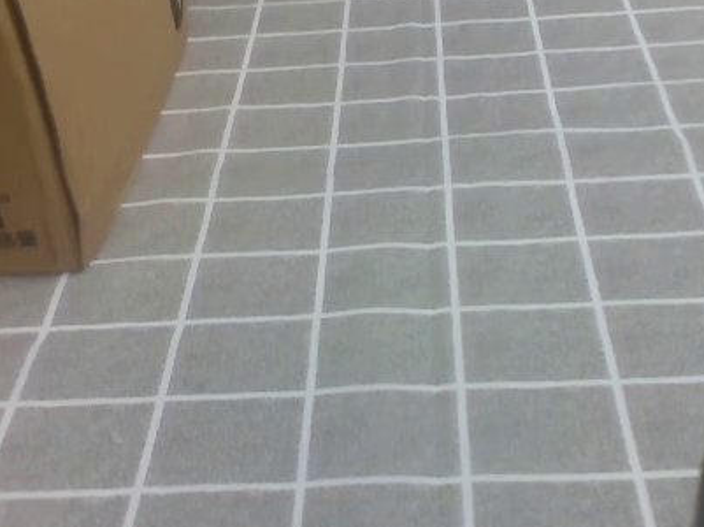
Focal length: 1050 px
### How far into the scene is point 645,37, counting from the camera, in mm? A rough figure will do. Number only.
523

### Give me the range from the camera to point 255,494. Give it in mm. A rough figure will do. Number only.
301

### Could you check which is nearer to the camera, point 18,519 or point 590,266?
point 18,519

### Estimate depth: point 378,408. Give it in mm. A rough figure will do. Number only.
327

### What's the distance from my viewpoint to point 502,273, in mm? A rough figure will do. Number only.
378

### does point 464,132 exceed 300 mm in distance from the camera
Yes.

